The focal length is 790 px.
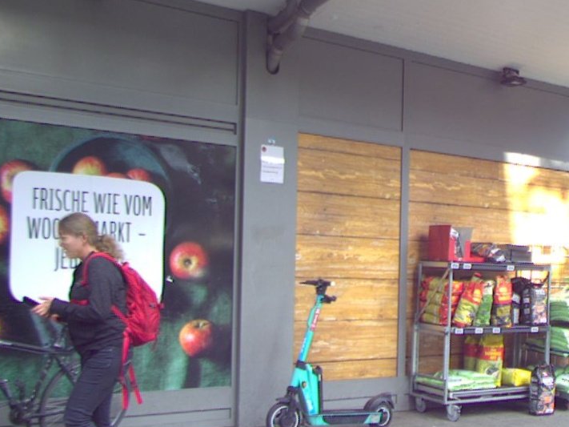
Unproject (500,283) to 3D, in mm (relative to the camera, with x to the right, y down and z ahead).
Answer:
(2054, 627, 7327)

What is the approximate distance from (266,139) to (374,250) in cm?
146

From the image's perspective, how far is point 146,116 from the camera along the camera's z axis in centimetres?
649

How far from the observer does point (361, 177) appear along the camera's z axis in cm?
739

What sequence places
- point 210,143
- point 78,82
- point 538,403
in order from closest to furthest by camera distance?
point 78,82, point 210,143, point 538,403

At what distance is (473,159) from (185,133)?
3.07 m

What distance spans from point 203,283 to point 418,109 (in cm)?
273

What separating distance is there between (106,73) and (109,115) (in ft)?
1.00

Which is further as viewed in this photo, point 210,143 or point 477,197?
point 477,197

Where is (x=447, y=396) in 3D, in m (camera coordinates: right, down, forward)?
(1.49, 1.61, 7.04)

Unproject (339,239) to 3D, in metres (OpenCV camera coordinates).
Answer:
(0.51, 0.22, 7.24)

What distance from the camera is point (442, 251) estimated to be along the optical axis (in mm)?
7384

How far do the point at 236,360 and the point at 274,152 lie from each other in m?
1.73

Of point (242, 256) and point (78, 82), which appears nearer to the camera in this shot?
point (78, 82)

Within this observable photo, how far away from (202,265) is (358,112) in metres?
2.02

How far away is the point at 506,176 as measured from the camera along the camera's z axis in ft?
27.1

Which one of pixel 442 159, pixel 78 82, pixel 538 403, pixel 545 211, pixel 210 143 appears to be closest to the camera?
pixel 78 82

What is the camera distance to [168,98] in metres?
6.51

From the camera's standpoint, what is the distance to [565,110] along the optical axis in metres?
8.65

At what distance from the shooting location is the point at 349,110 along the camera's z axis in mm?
7356

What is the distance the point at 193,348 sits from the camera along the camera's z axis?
6.54 metres

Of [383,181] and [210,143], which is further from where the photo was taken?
[383,181]

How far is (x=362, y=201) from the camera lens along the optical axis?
7.36 m
